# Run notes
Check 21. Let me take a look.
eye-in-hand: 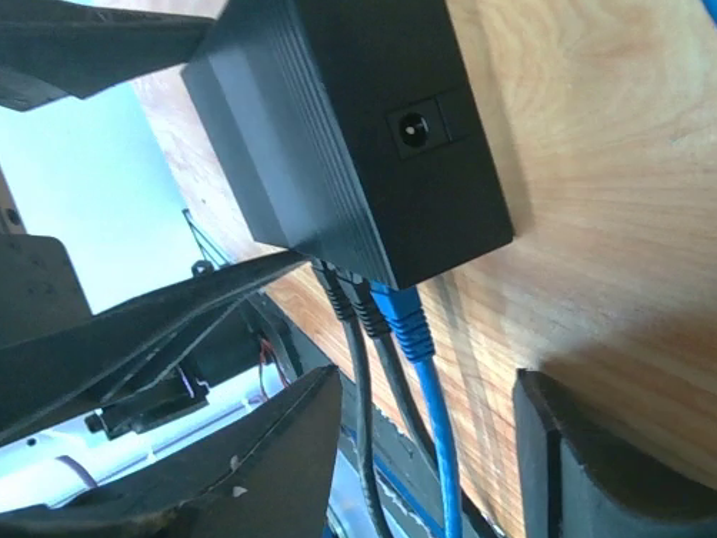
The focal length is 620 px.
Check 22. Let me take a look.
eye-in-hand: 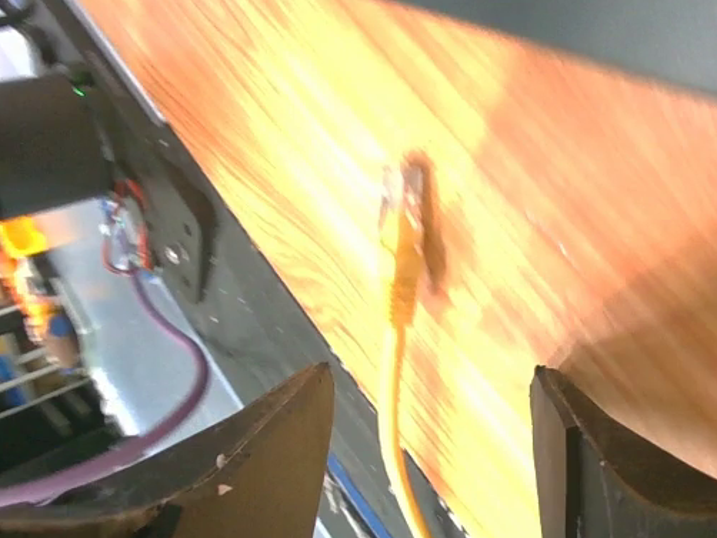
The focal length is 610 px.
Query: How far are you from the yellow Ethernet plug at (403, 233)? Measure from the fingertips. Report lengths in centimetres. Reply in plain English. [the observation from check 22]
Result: The separation between the fingertips and the yellow Ethernet plug at (403, 233) measures 4.2 centimeters.
